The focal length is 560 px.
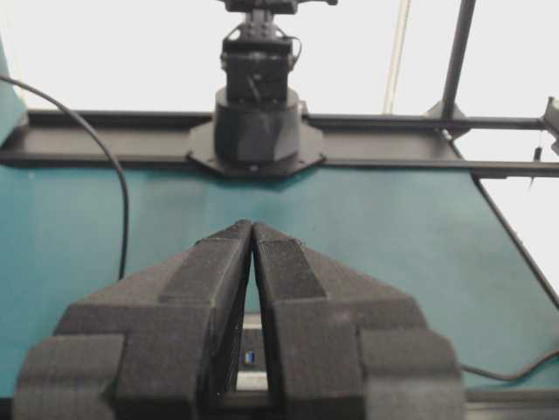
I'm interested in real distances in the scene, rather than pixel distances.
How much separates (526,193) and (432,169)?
0.434ft

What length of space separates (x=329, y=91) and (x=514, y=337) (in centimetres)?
77.3

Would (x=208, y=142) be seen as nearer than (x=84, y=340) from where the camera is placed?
No

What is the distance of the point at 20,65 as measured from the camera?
1179 mm

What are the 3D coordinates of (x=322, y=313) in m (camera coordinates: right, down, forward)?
(0.006, 0.013, 0.065)

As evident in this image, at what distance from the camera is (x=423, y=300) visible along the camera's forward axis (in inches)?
21.98

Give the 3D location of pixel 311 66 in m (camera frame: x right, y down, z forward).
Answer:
(0.088, -0.293, 1.163)

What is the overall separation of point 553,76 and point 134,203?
903 millimetres

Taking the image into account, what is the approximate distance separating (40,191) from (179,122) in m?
0.275

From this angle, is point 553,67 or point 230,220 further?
point 553,67

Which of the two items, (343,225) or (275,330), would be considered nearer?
(275,330)

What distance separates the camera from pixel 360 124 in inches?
36.84

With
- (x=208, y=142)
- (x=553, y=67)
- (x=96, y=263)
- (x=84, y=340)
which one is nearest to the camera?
(x=84, y=340)

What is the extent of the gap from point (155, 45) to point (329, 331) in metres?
1.159

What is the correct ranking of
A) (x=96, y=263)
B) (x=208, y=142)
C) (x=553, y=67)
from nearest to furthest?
1. (x=96, y=263)
2. (x=208, y=142)
3. (x=553, y=67)

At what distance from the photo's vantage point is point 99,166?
792mm

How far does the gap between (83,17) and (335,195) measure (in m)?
0.711

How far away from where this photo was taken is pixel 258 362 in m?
0.422

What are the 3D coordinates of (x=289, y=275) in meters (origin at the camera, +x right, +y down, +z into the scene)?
(0.003, 0.010, 0.082)

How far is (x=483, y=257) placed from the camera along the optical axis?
624 millimetres

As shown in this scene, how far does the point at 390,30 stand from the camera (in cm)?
111.4

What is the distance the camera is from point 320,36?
113.1cm

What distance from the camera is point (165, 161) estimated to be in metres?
0.796
